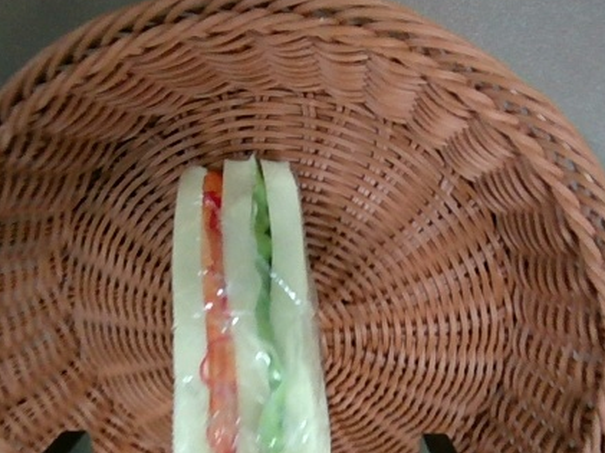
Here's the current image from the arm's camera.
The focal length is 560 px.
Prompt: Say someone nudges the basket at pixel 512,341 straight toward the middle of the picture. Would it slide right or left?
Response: Left.

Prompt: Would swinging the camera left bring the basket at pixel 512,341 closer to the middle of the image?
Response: No.

